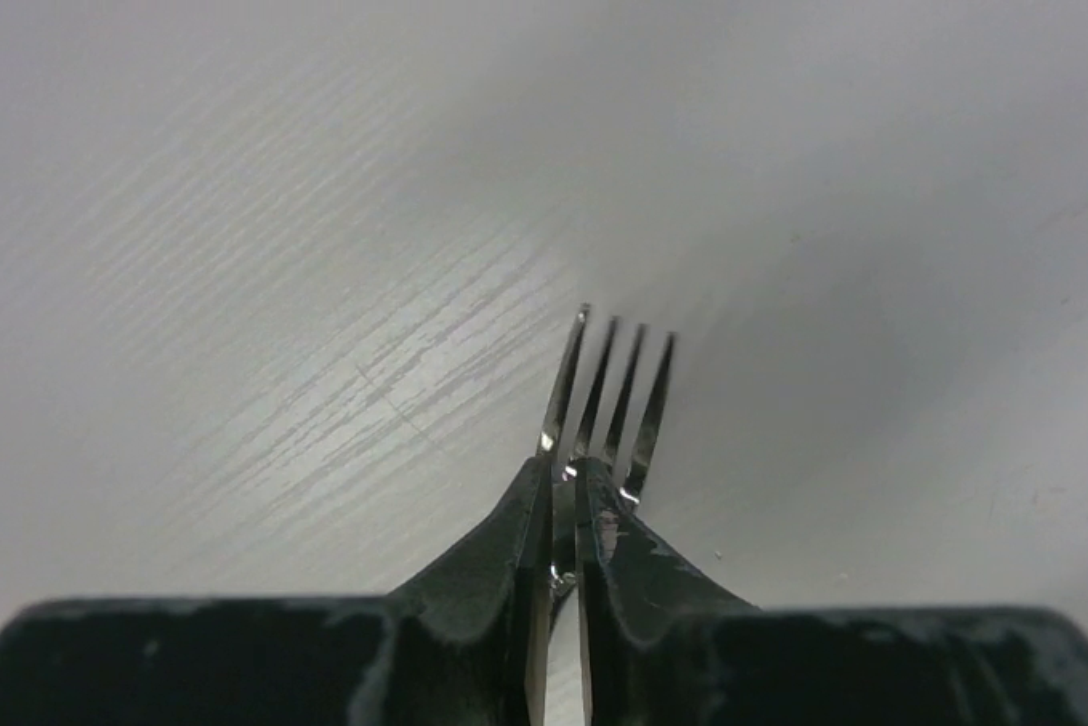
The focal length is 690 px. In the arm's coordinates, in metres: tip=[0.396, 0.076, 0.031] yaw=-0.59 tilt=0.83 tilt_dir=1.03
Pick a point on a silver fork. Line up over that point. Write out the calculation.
Silver fork: at (553, 425)
Where the gripper would land: (566, 460)
Offset right in the picture: about -0.003 m
Offset up in the picture: about 0.009 m
Picture right, in the arm's axes = (cos(yaw), sin(yaw)) = (cos(-0.59), sin(-0.59)) = (0.831, -0.556)
Picture up, in the arm's axes = (-sin(yaw), cos(yaw)) = (0.556, 0.831)
Move = offset right * picture right + offset up * picture up = -0.003 * (0.831, -0.556) + 0.009 * (0.556, 0.831) = (0.003, 0.009) m
Target = tip + move = (0.396, 0.076) + (0.003, 0.009) = (0.399, 0.085) m
Length of the move = sqrt(0.003^2 + 0.009^2) = 0.009 m
Lined up to begin with (within 0.02 m)? 0.009 < 0.02, so yes
